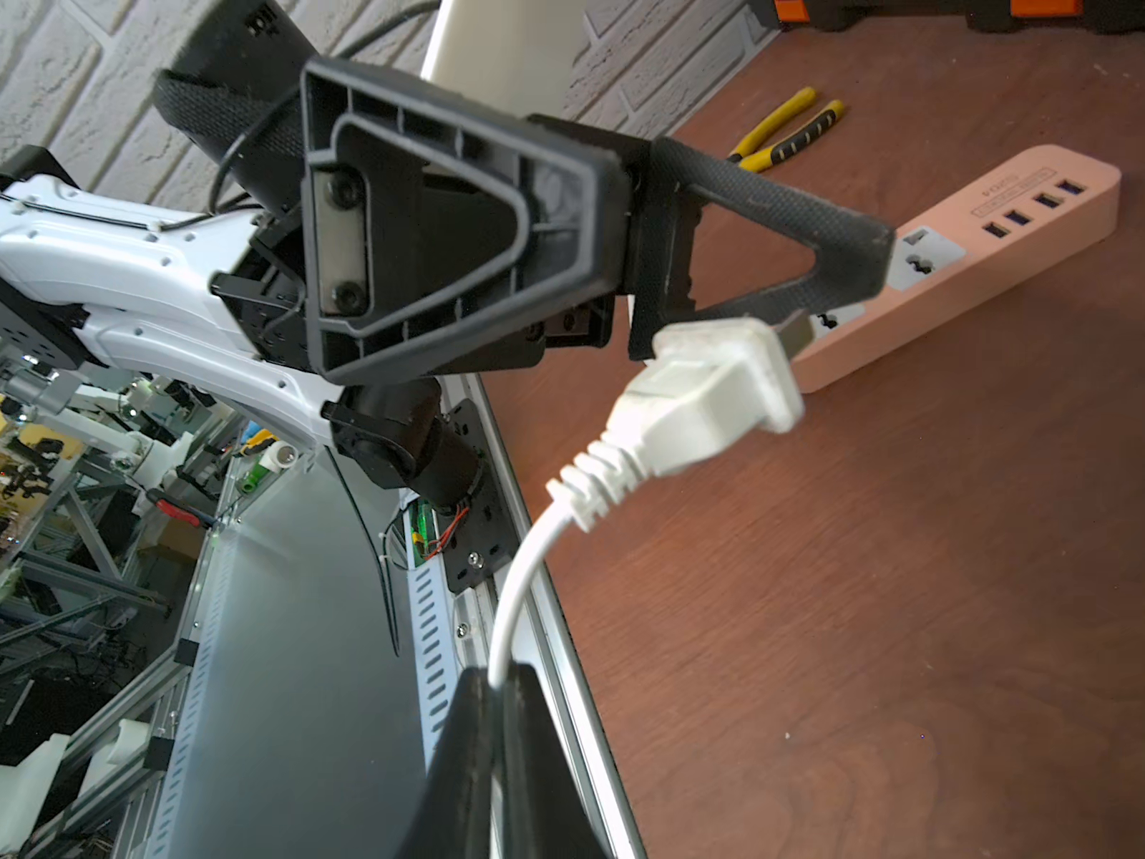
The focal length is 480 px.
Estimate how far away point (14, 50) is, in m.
0.454
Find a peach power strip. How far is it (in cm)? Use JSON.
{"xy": [1036, 210], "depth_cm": 24.3}
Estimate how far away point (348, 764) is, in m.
0.386
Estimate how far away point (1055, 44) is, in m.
0.300
